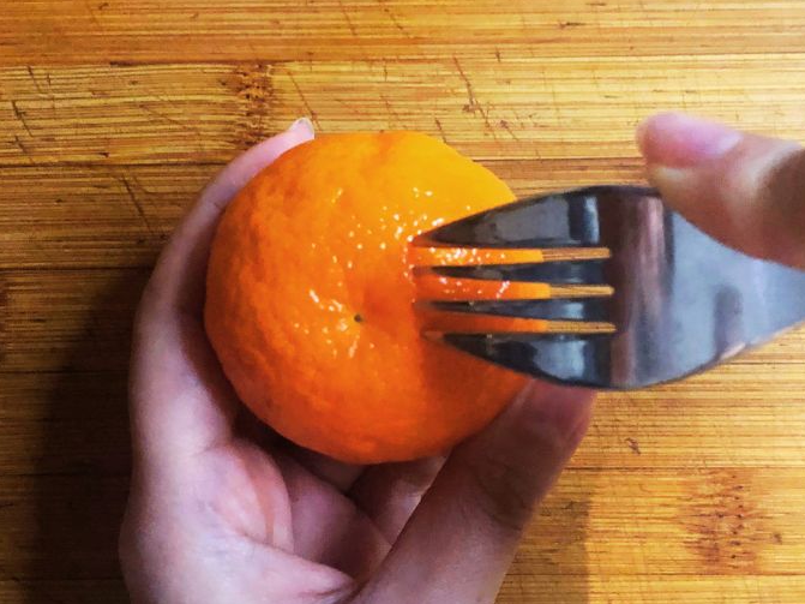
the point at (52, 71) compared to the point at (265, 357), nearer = The point at (265, 357)
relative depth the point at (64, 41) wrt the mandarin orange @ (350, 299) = 2.9 in
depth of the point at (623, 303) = 8.2 in
